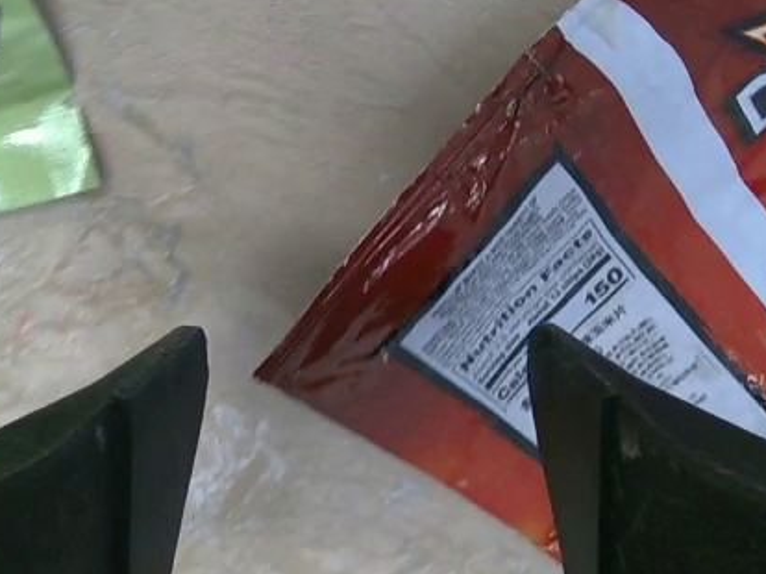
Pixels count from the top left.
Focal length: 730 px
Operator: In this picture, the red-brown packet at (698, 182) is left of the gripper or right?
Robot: right
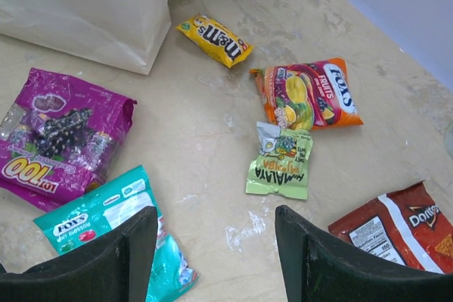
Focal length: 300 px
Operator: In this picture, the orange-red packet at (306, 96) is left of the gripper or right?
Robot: right
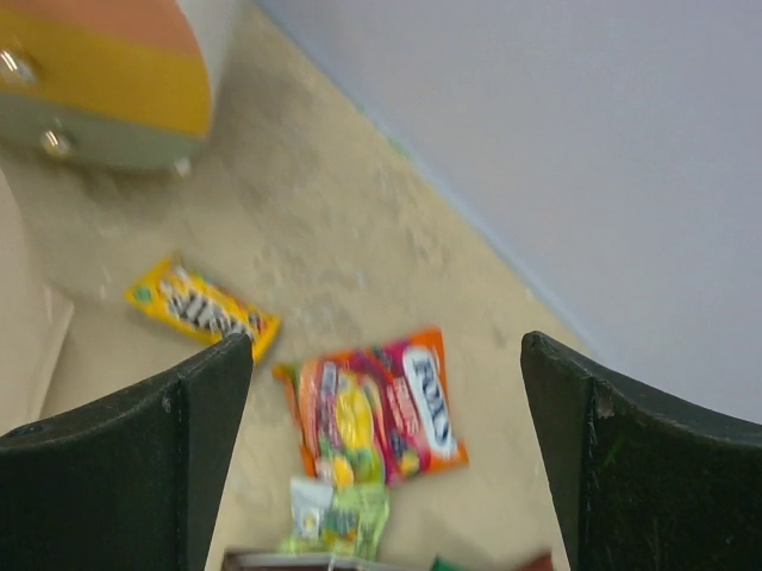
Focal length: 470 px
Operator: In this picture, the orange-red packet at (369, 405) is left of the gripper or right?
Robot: left
